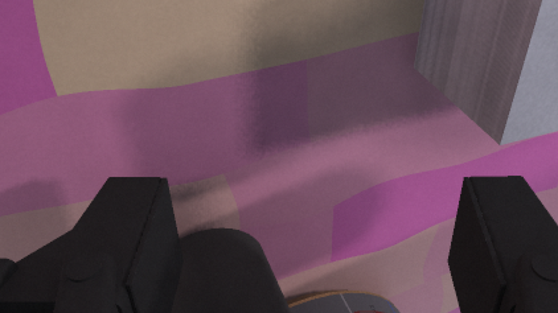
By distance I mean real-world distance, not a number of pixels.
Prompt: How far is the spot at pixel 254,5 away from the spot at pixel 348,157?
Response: 0.05 meters

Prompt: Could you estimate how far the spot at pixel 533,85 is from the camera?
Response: 0.09 meters

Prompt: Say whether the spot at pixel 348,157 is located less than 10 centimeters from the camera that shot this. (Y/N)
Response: N

